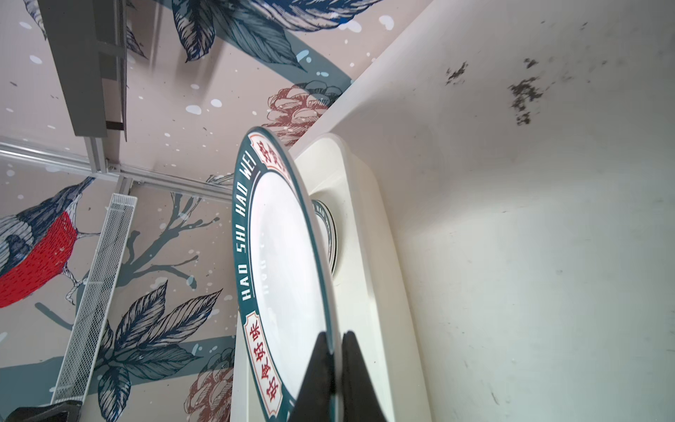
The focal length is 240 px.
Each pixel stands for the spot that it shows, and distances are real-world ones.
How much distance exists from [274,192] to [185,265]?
780 mm

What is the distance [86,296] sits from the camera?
0.581 metres

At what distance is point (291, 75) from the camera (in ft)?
1.585

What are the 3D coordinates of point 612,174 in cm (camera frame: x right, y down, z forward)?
(21.4, -2.4, 18.3)

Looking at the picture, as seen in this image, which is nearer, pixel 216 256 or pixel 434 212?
pixel 434 212

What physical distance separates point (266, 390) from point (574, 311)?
0.242 m

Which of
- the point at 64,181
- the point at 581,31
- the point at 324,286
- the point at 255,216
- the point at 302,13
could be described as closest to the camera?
the point at 324,286

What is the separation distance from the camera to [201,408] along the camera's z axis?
2.261 ft

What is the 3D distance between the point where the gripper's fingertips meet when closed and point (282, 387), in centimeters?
9.6

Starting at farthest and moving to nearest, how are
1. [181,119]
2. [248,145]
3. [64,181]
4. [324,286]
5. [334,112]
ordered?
[64,181], [181,119], [334,112], [248,145], [324,286]

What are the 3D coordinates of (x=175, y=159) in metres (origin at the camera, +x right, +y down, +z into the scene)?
(-0.488, -0.136, 0.716)

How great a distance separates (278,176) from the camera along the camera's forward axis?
142 millimetres

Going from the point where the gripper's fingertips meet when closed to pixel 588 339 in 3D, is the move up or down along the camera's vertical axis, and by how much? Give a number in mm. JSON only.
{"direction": "down", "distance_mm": 42}

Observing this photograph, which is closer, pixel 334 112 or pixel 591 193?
pixel 591 193

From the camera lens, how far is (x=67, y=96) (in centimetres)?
29.1

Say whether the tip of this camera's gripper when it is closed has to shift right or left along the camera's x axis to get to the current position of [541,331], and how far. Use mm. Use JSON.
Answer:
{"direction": "right", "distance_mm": 173}

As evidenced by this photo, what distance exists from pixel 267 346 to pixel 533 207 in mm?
258

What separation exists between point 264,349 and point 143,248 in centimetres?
74.4

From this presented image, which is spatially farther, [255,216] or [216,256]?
[216,256]

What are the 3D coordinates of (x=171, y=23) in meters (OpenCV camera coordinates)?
(-0.273, -0.285, 0.390)

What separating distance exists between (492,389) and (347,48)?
499mm

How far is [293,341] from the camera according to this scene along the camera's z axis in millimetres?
160

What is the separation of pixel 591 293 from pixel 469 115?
0.639 feet

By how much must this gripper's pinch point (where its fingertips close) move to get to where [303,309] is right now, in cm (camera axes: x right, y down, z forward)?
(-2.0, 1.1, 5.8)

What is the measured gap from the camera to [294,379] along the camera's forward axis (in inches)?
5.98

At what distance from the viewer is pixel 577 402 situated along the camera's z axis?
0.175 metres

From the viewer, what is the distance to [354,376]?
0.229 feet
